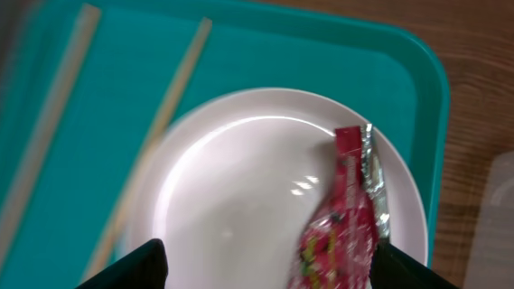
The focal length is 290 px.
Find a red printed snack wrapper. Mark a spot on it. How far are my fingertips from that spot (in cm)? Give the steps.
Where the fingertips would meet: pixel (266, 256), depth ≈ 9.5 cm
Red printed snack wrapper: pixel (337, 227), depth ≈ 17.8 cm
Forward = object depth - fingertip depth = 17.8 - 9.5 = 8.3 cm
Right of the fingertips ≈ 4.3 cm
Down from the fingertips ≈ 1.3 cm
Total distance = sqrt(forward^2 + right^2 + down^2) = sqrt(8.3^2 + 4.3^2 + 1.3^2) = 9.4 cm
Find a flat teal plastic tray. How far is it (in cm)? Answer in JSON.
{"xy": [251, 37], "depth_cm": 22.3}
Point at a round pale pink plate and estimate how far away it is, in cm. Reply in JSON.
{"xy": [225, 195], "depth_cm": 20.0}
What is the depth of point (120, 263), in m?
0.075
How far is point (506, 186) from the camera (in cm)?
20.2
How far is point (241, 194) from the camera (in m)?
0.200
